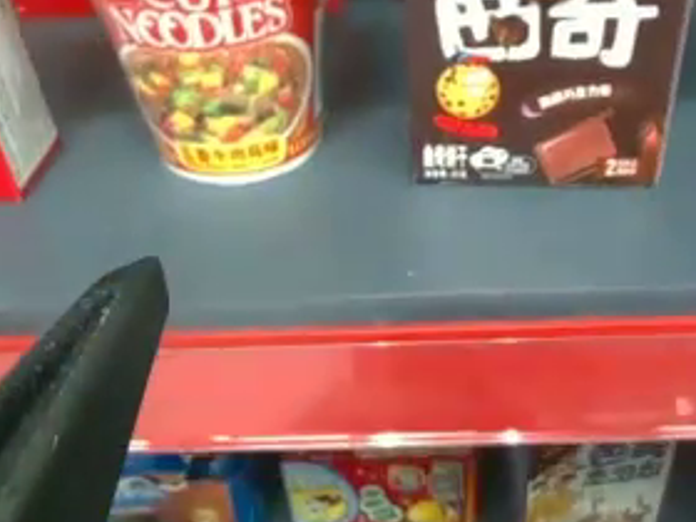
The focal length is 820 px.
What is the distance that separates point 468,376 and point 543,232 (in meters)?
0.06

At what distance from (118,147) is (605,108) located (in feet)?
0.62

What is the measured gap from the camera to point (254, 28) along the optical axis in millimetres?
271

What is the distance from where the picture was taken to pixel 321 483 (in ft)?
2.02

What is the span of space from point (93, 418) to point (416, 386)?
155mm

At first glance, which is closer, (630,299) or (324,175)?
(630,299)

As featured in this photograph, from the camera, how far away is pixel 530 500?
1.794ft

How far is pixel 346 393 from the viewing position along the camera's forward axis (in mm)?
247

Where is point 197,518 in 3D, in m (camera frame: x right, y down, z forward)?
(-0.110, 0.190, 0.594)

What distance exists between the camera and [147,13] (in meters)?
0.27

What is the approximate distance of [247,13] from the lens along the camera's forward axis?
26.7 centimetres

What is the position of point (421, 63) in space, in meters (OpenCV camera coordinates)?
(0.024, -0.064, 0.267)

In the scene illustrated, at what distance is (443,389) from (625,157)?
0.10 m

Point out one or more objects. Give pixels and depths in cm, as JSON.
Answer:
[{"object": "brown chocolate box", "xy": [548, 28], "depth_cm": 25.4}, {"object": "cup noodle", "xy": [212, 16], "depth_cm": 26.5}]

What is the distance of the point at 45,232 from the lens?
292 millimetres

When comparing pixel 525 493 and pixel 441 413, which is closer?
pixel 441 413

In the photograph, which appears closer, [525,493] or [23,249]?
[23,249]

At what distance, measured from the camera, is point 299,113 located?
0.30 metres
